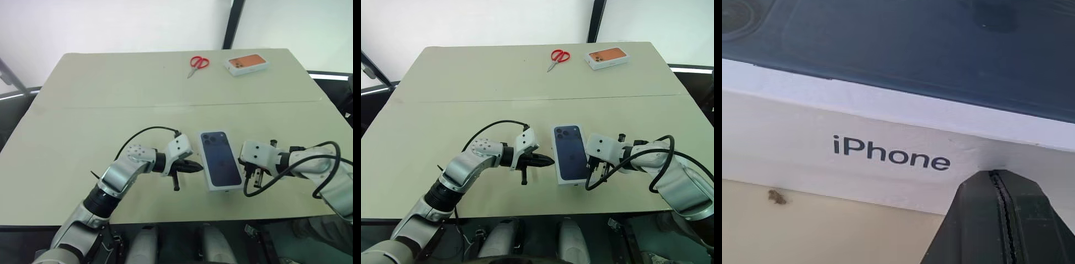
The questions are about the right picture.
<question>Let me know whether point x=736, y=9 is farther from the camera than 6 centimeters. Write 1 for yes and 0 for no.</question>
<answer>1</answer>
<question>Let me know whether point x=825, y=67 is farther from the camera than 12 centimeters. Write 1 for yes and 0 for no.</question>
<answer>0</answer>
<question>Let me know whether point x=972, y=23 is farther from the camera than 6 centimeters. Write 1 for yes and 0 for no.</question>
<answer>1</answer>
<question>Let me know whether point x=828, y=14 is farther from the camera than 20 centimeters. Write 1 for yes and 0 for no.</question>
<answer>0</answer>
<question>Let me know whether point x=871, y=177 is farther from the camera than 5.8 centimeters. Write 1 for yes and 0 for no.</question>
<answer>1</answer>
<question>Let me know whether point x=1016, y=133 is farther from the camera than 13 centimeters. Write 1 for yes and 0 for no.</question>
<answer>0</answer>
